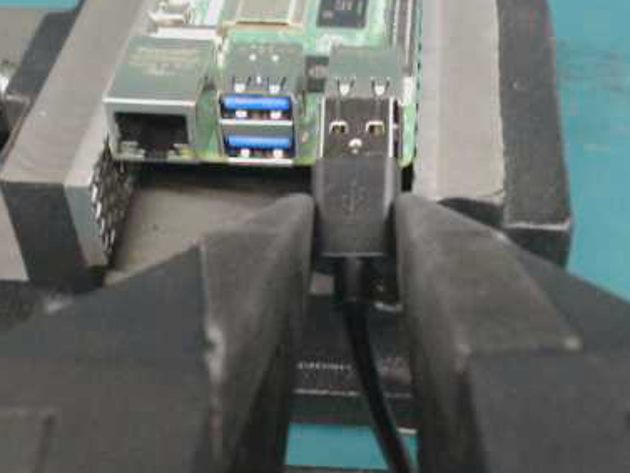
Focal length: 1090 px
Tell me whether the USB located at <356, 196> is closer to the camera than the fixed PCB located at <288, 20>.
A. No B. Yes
B
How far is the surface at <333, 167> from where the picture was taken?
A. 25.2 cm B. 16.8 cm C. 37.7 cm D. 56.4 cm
B
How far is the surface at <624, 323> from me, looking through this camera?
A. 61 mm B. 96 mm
B
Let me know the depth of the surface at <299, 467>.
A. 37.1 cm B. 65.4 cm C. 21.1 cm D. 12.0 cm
C
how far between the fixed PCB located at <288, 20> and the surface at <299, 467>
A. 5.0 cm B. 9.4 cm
B
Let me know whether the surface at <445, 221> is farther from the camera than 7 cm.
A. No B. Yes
B
